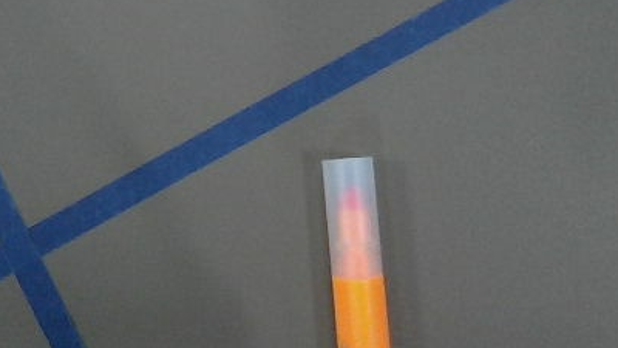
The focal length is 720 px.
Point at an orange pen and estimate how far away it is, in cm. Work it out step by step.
Location: (359, 308)
Edge pixels: (334, 306), (385, 301)
Apparent size = √((385 − 334)² + (306 − 301)²) = 51 px
Real size ≈ 1.5 cm
Depth = focal length × real size ÷ apparent size = 720 × 1.5 ÷ 51 = 21.2 cm
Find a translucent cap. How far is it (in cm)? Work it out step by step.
Location: (348, 178)
Edge pixels: (346, 158), (357, 276)
Apparent size = √((357 − 346)² + (276 − 158)²) = 119 px
Real size ≈ 3.5 cm
Depth = focal length × real size ÷ apparent size = 720 × 3.5 ÷ 119 = 21.2 cm
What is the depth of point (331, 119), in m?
0.231
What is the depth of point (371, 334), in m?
0.211
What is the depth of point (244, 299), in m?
0.226
